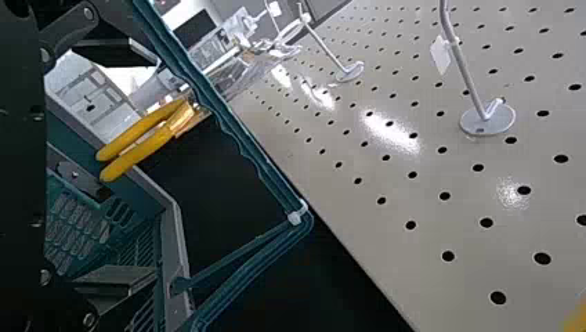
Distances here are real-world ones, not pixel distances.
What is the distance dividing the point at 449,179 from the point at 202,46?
1.223 ft

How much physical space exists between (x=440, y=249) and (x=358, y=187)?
7.6 cm

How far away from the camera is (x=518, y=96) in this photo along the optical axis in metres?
0.215

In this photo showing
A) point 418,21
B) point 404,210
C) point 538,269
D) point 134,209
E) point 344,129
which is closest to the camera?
point 538,269

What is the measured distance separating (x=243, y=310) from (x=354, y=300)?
8.6 cm

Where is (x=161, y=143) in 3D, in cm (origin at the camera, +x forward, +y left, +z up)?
(25.9, 11.8, 1.9)

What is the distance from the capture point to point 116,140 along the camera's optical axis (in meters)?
0.250

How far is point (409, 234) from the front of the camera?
18.4 cm

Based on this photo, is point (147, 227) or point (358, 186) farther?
point (147, 227)

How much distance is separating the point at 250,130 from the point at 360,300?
0.255m

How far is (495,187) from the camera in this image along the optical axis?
17.8cm

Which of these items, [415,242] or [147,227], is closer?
[415,242]

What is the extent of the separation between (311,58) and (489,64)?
24.9cm

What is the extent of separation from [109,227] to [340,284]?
0.873 ft

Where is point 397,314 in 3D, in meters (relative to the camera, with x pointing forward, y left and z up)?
(0.165, -0.055, -0.083)

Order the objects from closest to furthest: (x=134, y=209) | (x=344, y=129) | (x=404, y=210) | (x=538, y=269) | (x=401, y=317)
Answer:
(x=538, y=269) → (x=401, y=317) → (x=404, y=210) → (x=344, y=129) → (x=134, y=209)

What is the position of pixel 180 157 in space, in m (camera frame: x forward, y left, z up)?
(0.468, 0.183, 0.012)

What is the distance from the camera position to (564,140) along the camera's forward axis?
0.177m

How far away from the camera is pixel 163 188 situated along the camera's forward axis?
16.45 inches

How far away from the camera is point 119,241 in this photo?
331 mm

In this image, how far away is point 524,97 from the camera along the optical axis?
21.2cm

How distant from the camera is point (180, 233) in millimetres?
295
